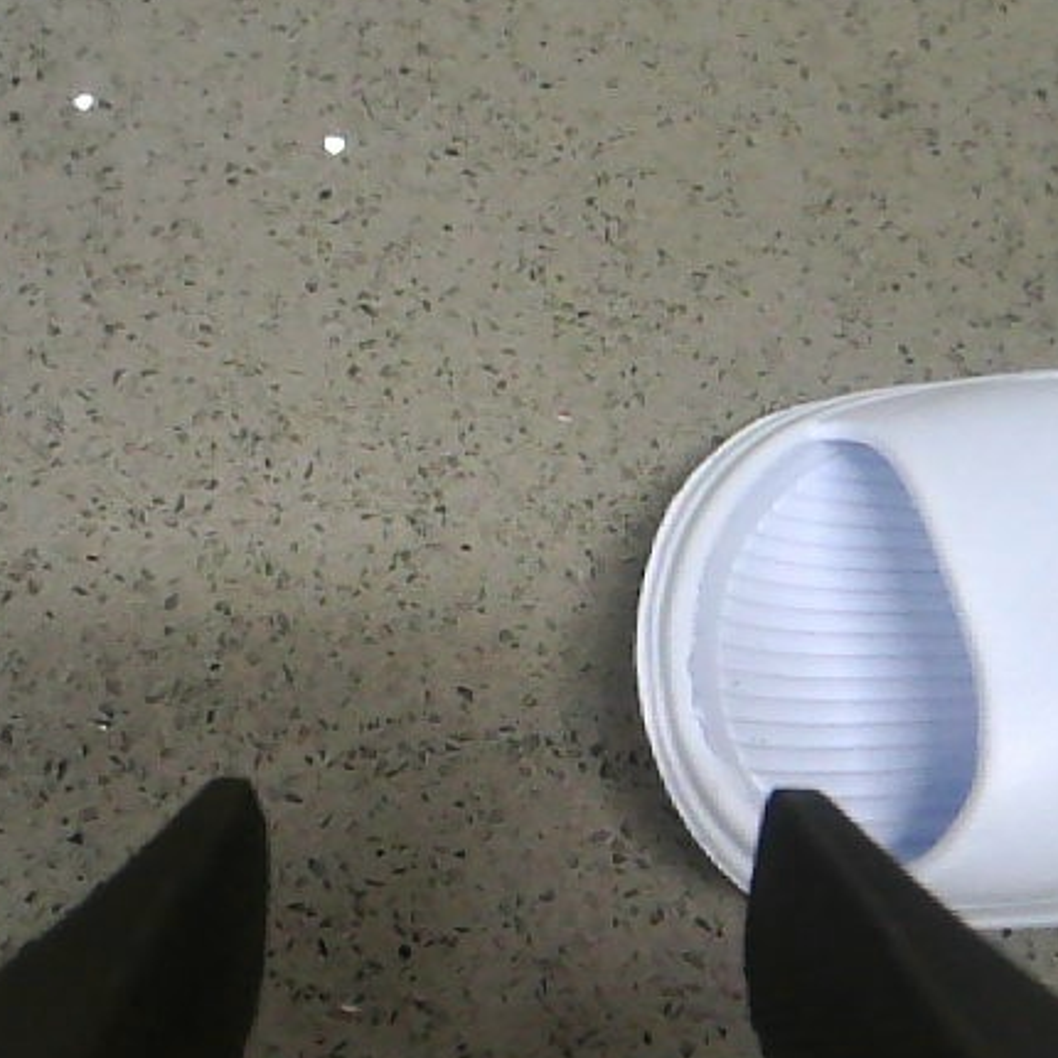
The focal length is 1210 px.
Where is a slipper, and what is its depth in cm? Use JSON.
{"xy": [992, 611], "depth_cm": 19.0}
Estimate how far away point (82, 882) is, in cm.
20.2
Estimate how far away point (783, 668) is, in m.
0.204
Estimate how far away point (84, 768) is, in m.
0.209
